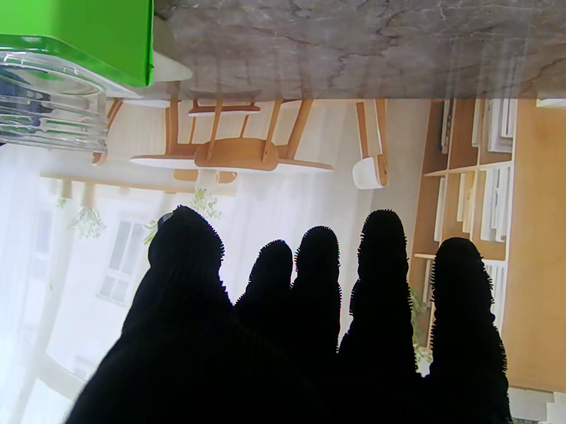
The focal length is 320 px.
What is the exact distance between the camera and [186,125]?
63.6 cm

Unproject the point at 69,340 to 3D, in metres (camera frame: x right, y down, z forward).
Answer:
(-0.413, 0.250, 0.652)

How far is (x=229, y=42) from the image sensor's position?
1.127 feet

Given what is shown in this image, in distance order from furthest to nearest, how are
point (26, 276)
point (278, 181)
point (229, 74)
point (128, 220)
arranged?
1. point (26, 276)
2. point (128, 220)
3. point (278, 181)
4. point (229, 74)

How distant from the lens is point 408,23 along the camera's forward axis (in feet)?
0.864

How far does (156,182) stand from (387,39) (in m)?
0.492

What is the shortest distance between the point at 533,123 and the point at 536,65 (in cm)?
11.9

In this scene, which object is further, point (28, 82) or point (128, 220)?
point (128, 220)

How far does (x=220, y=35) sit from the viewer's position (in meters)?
0.330

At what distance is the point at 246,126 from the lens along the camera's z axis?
575mm

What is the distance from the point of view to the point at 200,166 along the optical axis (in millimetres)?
593

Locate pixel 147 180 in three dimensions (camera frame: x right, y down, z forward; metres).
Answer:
(-0.260, -0.061, 0.647)

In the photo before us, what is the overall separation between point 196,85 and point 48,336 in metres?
0.588

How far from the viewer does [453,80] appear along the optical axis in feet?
1.227

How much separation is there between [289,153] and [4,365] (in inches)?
29.95

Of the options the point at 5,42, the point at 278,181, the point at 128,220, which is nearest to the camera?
the point at 5,42

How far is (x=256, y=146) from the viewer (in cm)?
55.1

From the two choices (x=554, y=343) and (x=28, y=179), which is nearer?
(x=554, y=343)

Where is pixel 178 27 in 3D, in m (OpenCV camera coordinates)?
(-0.101, -0.179, 0.324)

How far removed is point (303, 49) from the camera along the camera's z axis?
1.110ft

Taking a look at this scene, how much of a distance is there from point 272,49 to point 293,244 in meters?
0.263

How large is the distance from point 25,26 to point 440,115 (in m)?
0.460

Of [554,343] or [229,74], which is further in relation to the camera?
[229,74]
